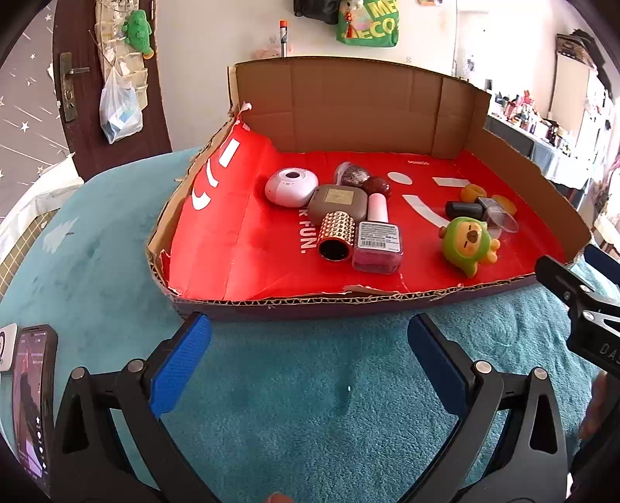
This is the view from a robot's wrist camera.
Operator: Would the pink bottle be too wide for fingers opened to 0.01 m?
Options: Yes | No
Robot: Yes
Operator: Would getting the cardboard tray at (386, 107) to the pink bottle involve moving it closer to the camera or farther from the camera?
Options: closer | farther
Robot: closer
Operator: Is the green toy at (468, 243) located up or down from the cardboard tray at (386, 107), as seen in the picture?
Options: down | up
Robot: down
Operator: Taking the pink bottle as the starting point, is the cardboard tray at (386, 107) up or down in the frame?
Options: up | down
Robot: up
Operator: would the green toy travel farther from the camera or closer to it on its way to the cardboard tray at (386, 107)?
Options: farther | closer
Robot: farther
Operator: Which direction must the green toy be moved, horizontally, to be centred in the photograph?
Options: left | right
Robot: left
